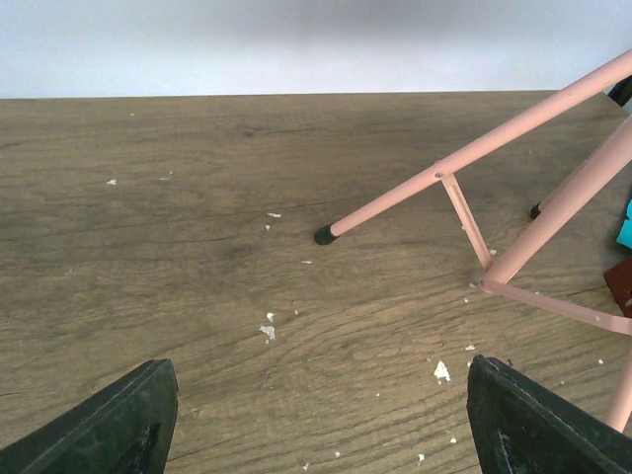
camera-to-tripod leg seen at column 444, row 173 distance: 314 mm
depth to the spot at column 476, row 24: 585 mm
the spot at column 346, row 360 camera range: 348 mm
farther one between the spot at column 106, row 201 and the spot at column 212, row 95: the spot at column 212, row 95
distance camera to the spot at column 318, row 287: 390 mm
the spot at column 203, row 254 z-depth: 392 mm
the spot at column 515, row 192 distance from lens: 535 mm
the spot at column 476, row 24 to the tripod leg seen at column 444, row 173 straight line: 411 mm
